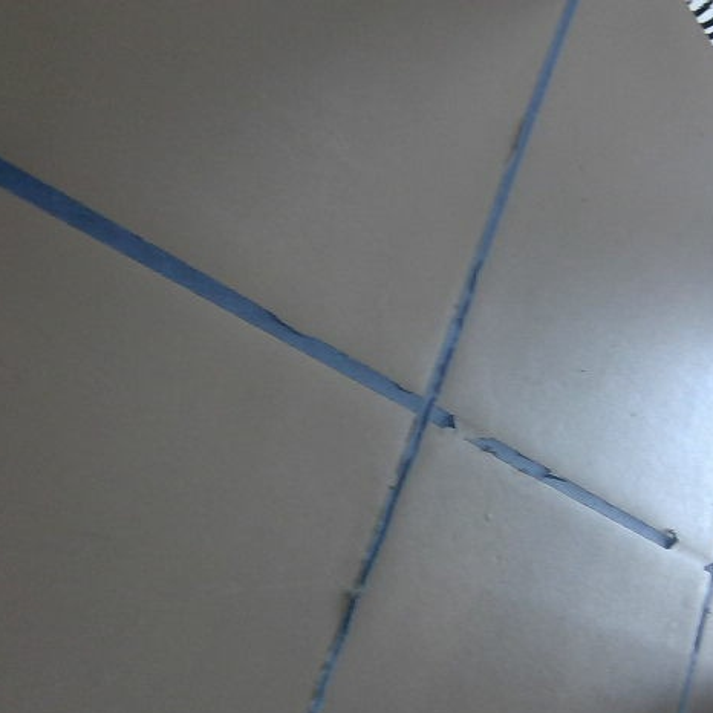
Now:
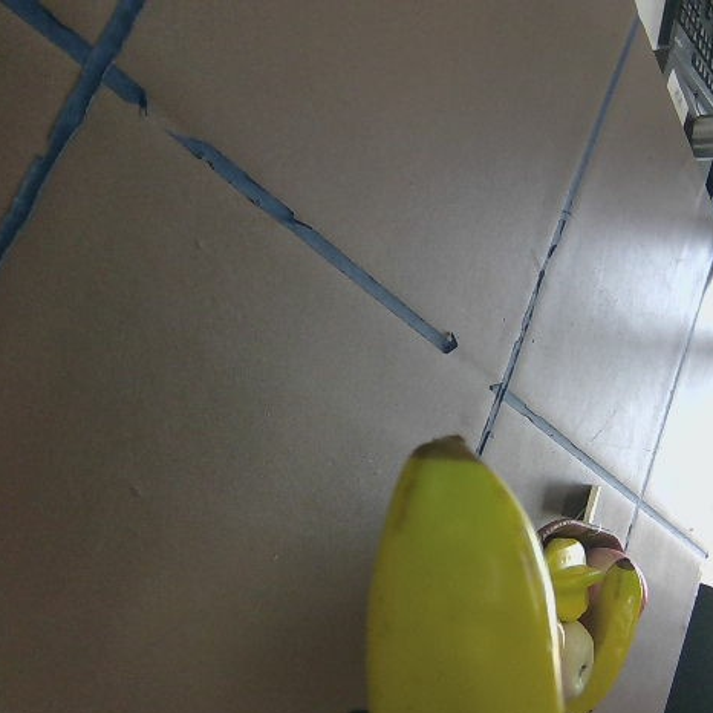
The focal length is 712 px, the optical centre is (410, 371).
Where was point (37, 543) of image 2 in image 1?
out of view
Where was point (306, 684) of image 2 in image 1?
out of view
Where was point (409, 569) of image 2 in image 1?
out of view
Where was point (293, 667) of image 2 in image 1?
out of view
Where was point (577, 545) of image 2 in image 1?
out of view
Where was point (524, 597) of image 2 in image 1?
out of view
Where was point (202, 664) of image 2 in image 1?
out of view
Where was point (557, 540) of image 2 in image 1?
out of view
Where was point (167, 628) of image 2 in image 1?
out of view
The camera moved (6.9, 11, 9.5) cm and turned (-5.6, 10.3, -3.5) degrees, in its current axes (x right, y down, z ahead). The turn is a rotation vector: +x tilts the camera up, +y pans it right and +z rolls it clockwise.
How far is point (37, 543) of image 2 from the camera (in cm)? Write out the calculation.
Match in image 1: out of view, so can't triangulate
Estimated depth ≈ 31.6 cm
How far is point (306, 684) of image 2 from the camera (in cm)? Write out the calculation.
Match in image 1: out of view, so can't triangulate
Estimated depth ≈ 47.1 cm
